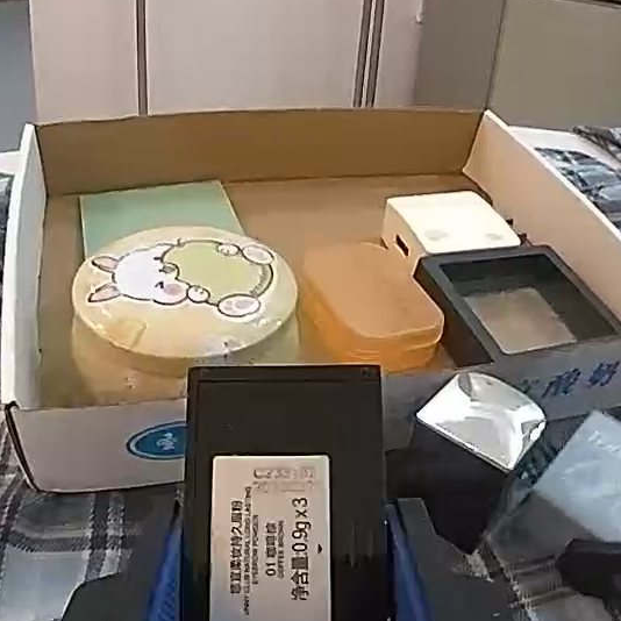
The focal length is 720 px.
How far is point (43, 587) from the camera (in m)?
0.181
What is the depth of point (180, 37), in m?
1.563
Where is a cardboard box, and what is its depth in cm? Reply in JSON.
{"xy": [308, 176], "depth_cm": 36.1}
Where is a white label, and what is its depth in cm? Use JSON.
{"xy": [270, 506], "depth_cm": 11.1}
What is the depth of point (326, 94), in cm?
170.7
